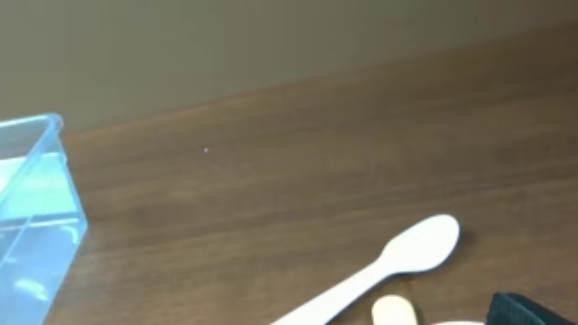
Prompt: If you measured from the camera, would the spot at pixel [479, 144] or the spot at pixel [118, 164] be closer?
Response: the spot at pixel [479, 144]

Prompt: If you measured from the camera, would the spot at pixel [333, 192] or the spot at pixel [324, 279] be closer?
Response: the spot at pixel [324, 279]

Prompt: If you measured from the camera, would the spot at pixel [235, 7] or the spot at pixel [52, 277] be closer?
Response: the spot at pixel [52, 277]

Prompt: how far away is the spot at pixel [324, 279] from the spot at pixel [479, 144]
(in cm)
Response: 18.0 cm

